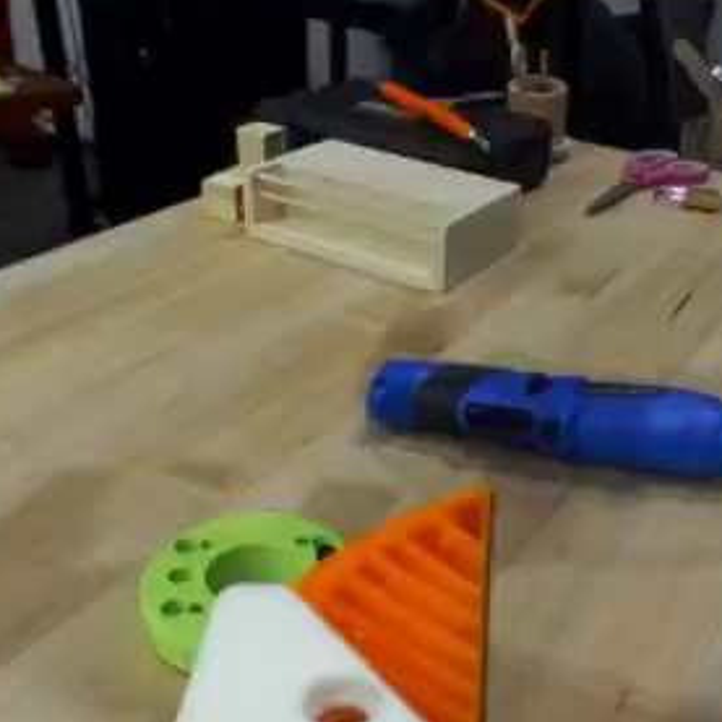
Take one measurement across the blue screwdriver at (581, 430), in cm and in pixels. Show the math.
True span ≈ 4.5 cm
Opposite edges: (577, 463), (589, 378)
Apparent span = √((589 − 577)² + (463 − 378)²) = 86 px
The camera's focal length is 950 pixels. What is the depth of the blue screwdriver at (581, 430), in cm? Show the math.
Distance = focal length × true span / apparent span = 950 × 4.5 / 86 = 49.7 cm
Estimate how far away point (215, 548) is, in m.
0.401
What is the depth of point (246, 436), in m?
0.512
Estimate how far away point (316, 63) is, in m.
2.808
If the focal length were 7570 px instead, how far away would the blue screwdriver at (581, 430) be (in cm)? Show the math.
Distance = focal length × true span / apparent span = 7570 × 4.5 / 86 = 396.1 cm
